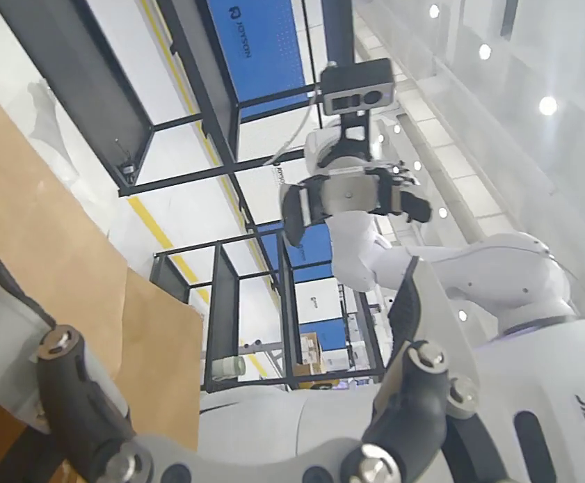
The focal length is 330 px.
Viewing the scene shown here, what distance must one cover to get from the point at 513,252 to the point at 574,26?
472.5 cm

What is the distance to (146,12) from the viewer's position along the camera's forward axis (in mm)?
2442

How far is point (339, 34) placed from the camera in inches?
30.38

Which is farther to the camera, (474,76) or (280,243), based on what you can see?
(474,76)

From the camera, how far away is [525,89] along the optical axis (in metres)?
4.470

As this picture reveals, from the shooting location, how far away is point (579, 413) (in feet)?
1.038

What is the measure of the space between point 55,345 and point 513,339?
1.557 ft

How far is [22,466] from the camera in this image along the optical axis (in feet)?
0.218

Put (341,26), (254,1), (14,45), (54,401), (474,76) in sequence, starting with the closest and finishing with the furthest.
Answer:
(54,401)
(14,45)
(341,26)
(254,1)
(474,76)

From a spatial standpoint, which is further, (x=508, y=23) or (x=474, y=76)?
(x=474, y=76)

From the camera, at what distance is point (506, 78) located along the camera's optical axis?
4.673 metres

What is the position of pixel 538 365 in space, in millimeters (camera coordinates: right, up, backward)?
(255, -128, -365)

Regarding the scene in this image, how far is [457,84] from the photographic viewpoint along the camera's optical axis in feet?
16.921

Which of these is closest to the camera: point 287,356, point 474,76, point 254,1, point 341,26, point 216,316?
point 341,26

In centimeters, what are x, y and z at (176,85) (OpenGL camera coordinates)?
(-102.3, 139.1, -284.3)

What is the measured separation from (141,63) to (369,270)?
2.454 metres

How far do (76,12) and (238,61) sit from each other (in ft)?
6.969

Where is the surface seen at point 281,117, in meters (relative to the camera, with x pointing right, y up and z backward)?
(-0.109, 1.222, -3.298)

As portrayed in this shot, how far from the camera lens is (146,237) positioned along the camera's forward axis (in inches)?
70.41

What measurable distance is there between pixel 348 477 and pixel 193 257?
2.420m

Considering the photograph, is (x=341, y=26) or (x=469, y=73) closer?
(x=341, y=26)

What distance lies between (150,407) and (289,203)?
0.713 feet

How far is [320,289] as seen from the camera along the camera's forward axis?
4.888m
